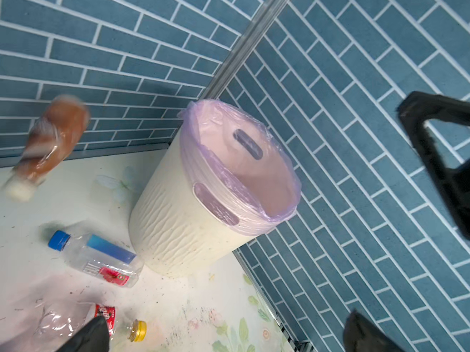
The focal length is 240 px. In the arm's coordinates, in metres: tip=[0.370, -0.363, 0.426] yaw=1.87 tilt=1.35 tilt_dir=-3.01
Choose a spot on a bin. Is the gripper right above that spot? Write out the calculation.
Bin: pixel (181, 218)
Where the gripper would land: below the picture
Offset right in the picture ≈ 0.078 m
Offset up in the picture ≈ 0.236 m
Picture right, in the arm's axes = (cos(yaw), sin(yaw)) = (cos(1.87), sin(1.87)) = (-0.295, 0.956)
Picture up, in the arm's axes = (-sin(yaw), cos(yaw)) = (-0.956, -0.295)
Move = offset right × picture right + offset up × picture up = 0.078 × (-0.295, 0.956) + 0.236 × (-0.956, -0.295) = (-0.249, 0.005) m
New position = tip + move = (0.370, -0.363) + (-0.249, 0.005) = (0.121, -0.358) m
Distance to move = √((-0.249)² + 0.005²) = 0.249 m
Lined up (within 0.02 m)? 0.249 ≥ 0.02, so no
